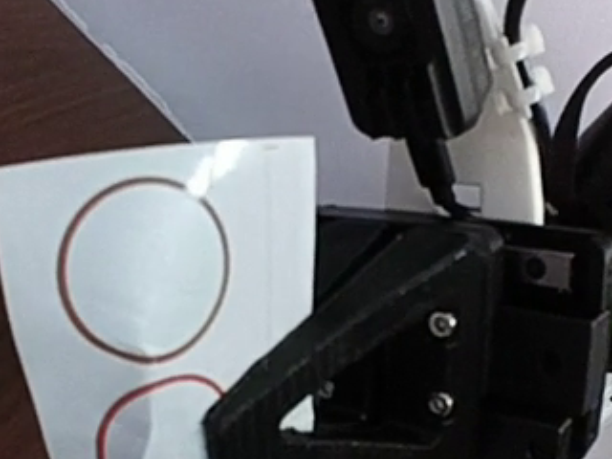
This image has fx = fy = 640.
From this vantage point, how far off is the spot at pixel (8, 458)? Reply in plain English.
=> Roughly 29.6 centimetres from the viewpoint.
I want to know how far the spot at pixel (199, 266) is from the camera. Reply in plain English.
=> Close to 11.1 centimetres.
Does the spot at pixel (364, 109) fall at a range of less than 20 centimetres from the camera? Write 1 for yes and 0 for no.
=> 1
